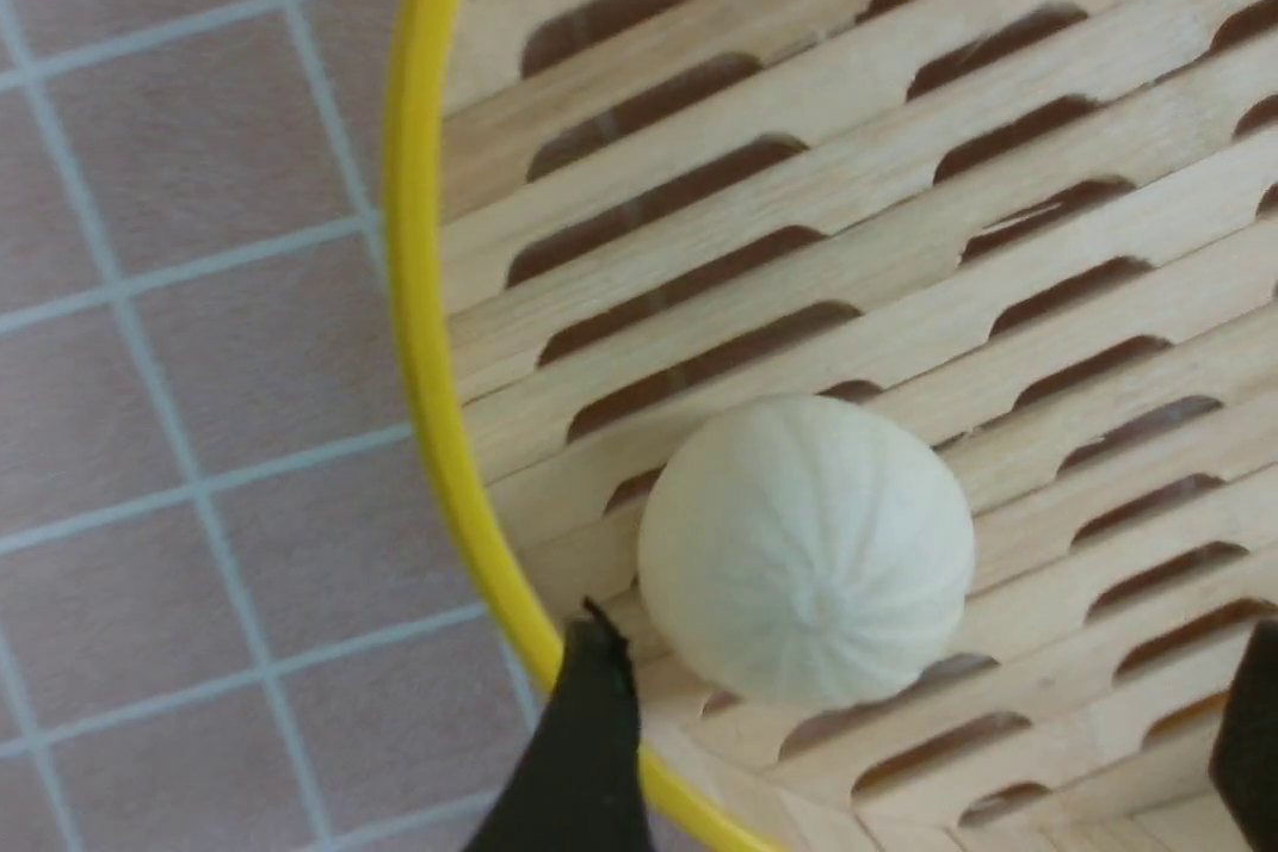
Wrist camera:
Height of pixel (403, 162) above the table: 61 mm
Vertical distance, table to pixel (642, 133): 36 mm
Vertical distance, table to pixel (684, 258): 37 mm
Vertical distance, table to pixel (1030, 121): 34 mm
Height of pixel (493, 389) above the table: 36 mm
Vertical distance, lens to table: 204 mm
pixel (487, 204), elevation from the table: 36 mm
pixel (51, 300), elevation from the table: 0 mm
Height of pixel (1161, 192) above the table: 35 mm
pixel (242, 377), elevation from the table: 0 mm
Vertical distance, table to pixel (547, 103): 35 mm
